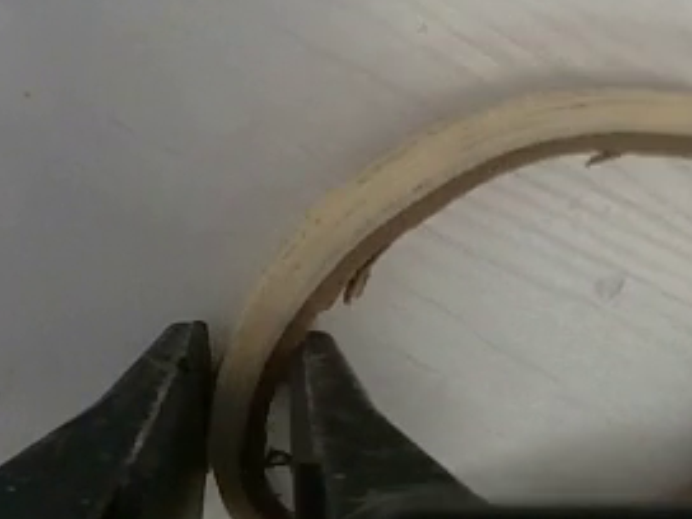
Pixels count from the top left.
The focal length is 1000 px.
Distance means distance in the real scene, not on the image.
point-to-point distance the spot at pixel (571,39)–the spot at pixel (108,113) ... 0.07 meters
estimated 3D distance, the spot at pixel (560,265) to the spot at pixel (204,41) ... 0.06 meters
depth of the spot at pixel (387,263) ... 0.15 meters
depth to the spot at pixel (108,113) ... 0.14 meters
depth of the spot at pixel (560,265) ... 0.15 meters
distance from camera to the spot at pixel (97,324) ... 0.15 meters
